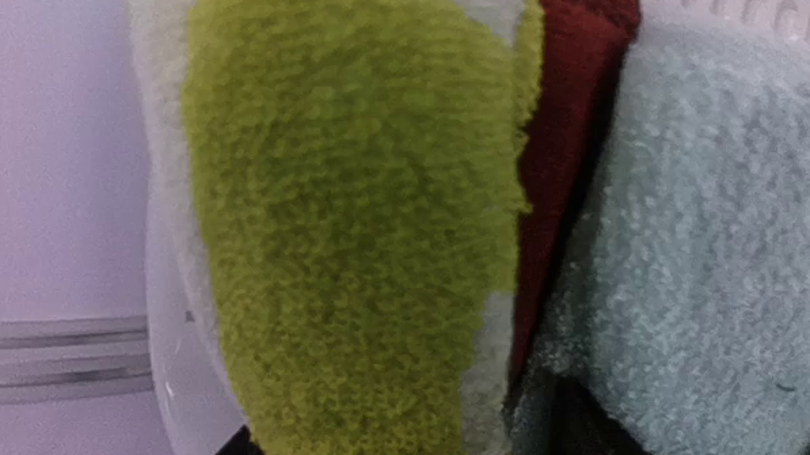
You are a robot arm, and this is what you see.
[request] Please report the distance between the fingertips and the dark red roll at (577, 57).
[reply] Approximately 7.9 centimeters
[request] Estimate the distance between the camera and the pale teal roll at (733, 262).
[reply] Approximately 5.5 centimeters
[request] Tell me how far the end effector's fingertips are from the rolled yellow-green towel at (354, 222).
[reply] Approximately 6.2 centimeters
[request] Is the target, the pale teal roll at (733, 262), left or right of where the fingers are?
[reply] Right
